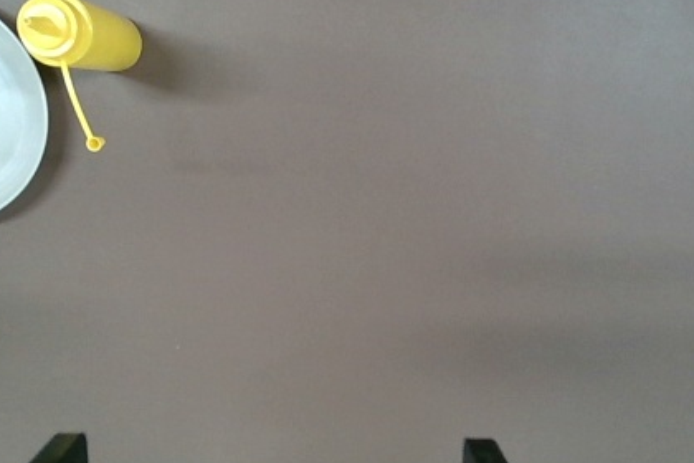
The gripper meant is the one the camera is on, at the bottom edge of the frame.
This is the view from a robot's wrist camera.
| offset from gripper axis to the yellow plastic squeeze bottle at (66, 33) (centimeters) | left 15, up 15 |
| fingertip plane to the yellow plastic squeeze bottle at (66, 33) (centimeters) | 26 |
